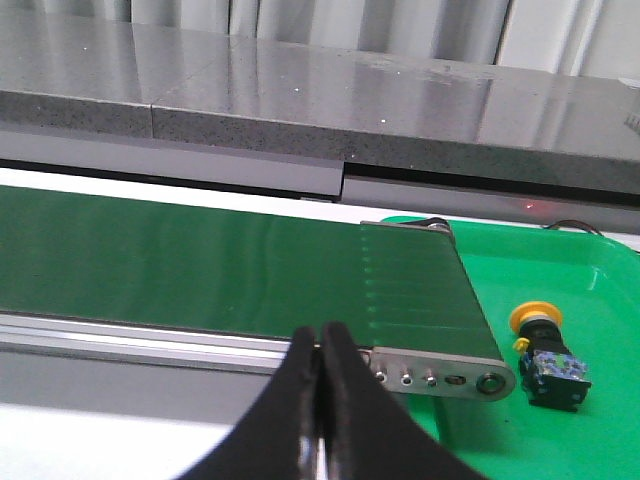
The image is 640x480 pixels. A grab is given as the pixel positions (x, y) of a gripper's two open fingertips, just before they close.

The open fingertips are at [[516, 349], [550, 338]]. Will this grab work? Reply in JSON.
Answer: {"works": false, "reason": "too_narrow"}

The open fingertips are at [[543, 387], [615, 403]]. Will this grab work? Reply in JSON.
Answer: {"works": false, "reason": "finger_hits_object"}

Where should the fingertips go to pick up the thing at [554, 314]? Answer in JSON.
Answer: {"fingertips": [[490, 353], [587, 374]]}

